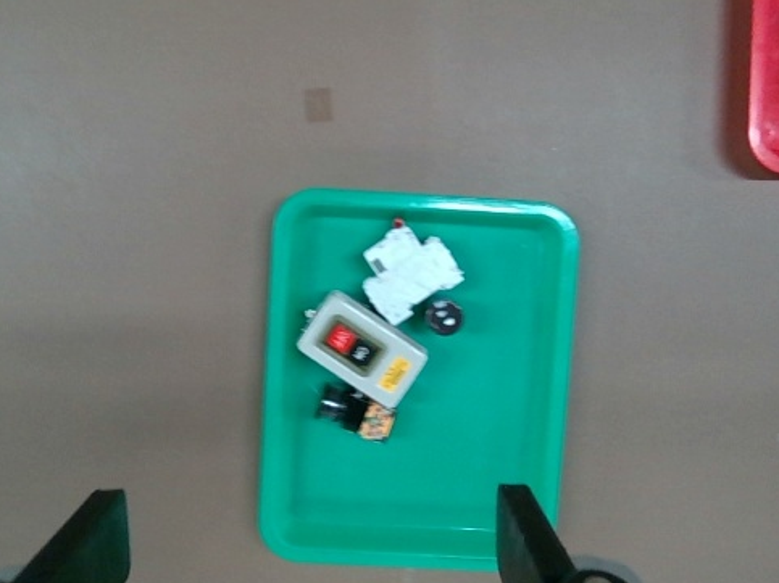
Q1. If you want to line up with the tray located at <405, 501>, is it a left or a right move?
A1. right

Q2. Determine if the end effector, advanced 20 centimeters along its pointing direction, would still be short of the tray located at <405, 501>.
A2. Yes.

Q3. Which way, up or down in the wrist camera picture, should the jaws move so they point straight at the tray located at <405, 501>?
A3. down

